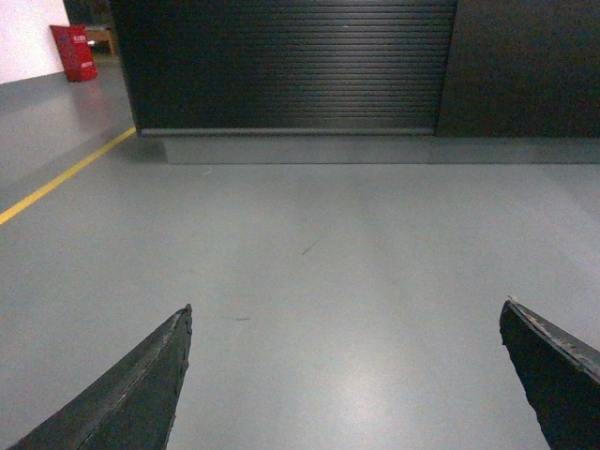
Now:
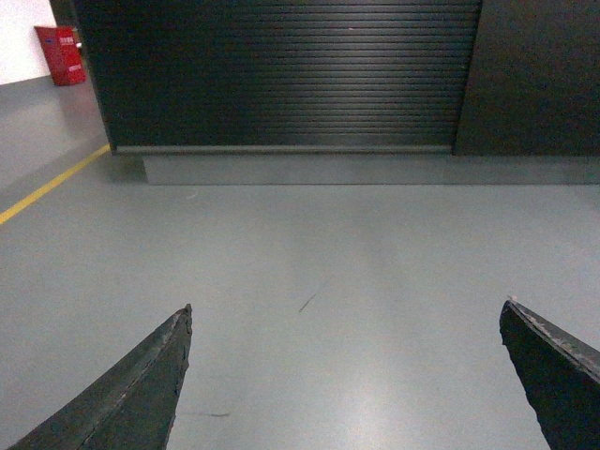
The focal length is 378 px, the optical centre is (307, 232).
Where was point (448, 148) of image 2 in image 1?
[431, 130]
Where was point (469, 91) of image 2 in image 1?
[447, 80]
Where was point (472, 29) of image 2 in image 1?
[448, 26]
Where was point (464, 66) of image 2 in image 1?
[443, 58]
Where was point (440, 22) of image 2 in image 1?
[421, 21]
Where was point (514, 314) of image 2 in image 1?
on the gripper
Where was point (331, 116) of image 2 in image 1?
[329, 102]
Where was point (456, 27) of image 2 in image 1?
[435, 25]
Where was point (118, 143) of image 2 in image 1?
[143, 127]
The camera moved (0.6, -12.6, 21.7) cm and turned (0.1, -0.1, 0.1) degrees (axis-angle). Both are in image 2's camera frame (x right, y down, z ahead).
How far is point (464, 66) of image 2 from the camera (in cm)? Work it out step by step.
Match in image 1: (443, 58)
Lens distortion: small
Corrected for the turn = (443, 58) rotated by (-0.1, 0.1, -0.1) degrees = (443, 58)
Shift in x = 443 − 464 = -21 px
Pixels from centre = 443 − 307 = 136 px
Depth = (focal length × move right − pixels from centre × move ahead) ÷ shift = (378 × 0.6 − 136 × 21.7) ÷ (-21) = (226.8 − 2951.2) ÷ (-21) = -2724.4 ÷ (-21) = 129.7 cm
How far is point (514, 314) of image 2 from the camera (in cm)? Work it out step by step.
Match in image 1: it moves with the camera, so can't triangulate
Depth ≈ 9.3 cm
